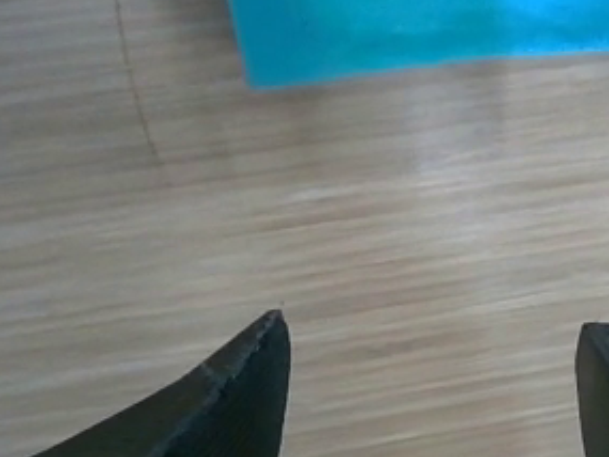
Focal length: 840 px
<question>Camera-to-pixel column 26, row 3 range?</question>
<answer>14.1cm</answer>
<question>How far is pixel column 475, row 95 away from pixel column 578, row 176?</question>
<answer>3.7cm</answer>
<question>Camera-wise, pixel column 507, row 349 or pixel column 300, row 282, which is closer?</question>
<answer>pixel column 300, row 282</answer>
